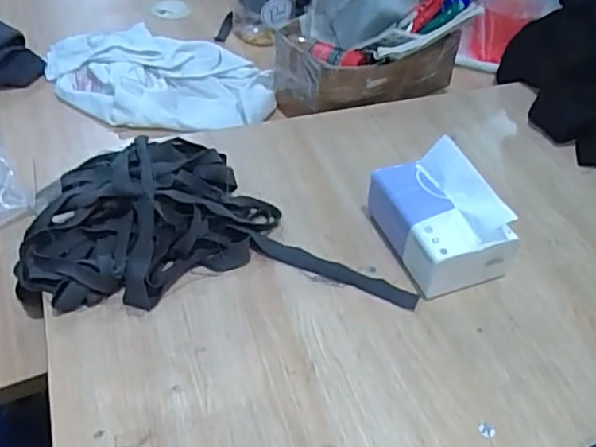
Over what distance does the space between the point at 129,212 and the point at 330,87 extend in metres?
0.292

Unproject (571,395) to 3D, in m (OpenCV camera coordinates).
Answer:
(0.214, 0.134, 0.462)

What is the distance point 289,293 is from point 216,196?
0.360 ft

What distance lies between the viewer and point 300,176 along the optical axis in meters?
0.623

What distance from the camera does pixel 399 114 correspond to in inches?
27.80

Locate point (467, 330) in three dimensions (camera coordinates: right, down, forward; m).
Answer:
(0.143, 0.090, 0.498)

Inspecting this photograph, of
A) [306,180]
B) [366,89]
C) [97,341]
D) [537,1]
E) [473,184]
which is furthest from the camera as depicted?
[537,1]

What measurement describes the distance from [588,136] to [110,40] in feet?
1.952

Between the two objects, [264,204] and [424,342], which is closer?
[424,342]

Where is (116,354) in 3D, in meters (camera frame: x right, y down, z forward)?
(-0.142, 0.102, 0.462)

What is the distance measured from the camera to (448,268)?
0.496 m

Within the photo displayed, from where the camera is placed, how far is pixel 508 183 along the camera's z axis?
25.36 inches

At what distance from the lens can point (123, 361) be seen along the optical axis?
0.455 meters

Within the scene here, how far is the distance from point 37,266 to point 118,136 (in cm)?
26.0

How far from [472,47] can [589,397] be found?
0.569 metres

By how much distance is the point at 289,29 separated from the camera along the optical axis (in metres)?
0.759

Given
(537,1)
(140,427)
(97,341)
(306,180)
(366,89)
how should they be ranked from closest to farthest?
(140,427) < (97,341) < (306,180) < (366,89) < (537,1)

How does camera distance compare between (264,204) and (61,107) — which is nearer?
(264,204)

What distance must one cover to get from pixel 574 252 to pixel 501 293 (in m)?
0.108

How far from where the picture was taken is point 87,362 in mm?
454

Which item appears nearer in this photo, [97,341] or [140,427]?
[140,427]

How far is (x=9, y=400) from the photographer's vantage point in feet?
1.575

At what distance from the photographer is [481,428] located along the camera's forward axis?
0.436m
